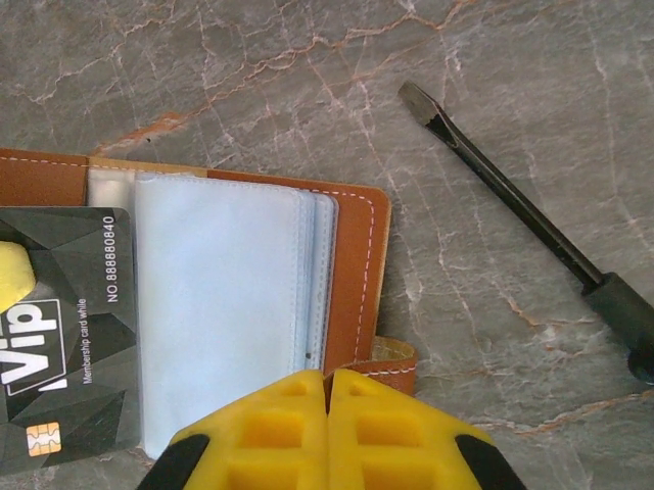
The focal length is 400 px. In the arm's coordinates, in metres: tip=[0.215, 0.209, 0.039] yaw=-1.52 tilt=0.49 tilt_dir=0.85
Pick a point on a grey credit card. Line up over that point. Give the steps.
Grey credit card: at (68, 368)
Where the gripper would land: (351, 367)
Offset right in the image ≈ -0.084 m
Offset up in the image ≈ -0.007 m
Image right, in the arm's axes = (cos(yaw), sin(yaw)) = (cos(-1.52), sin(-1.52)) = (0.051, -0.999)
Image up, in the arm's axes = (-sin(yaw), cos(yaw)) = (0.999, 0.051)
Move = offset right × image right + offset up × image up = -0.084 × (0.051, -0.999) + (-0.007) × (0.999, 0.051) = (-0.011, 0.084) m
New position = tip + move = (0.215, 0.209) + (-0.011, 0.084) = (0.204, 0.293) m
Length of the move = √((-0.011)² + 0.084²) = 0.085 m
Lined up already (within 0.02 m)? 0.085 ≥ 0.02, so no
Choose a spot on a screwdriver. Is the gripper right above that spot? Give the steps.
Screwdriver: at (611, 298)
Where the gripper would land: (351, 367)
Offset right in the image ≈ 0.058 m
Offset up in the image ≈ 0.023 m
Image right, in the arm's axes = (cos(yaw), sin(yaw)) = (cos(-1.52), sin(-1.52)) = (0.051, -0.999)
Image up, in the arm's axes = (-sin(yaw), cos(yaw)) = (0.999, 0.051)
Move = offset right × image right + offset up × image up = 0.058 × (0.051, -0.999) + 0.023 × (0.999, 0.051) = (0.026, -0.057) m
New position = tip + move = (0.215, 0.209) + (0.026, -0.057) = (0.241, 0.152) m
Length of the move = √(0.026² + (-0.057)²) = 0.063 m
Lined up (within 0.02 m)? 0.063 ≥ 0.02, so no
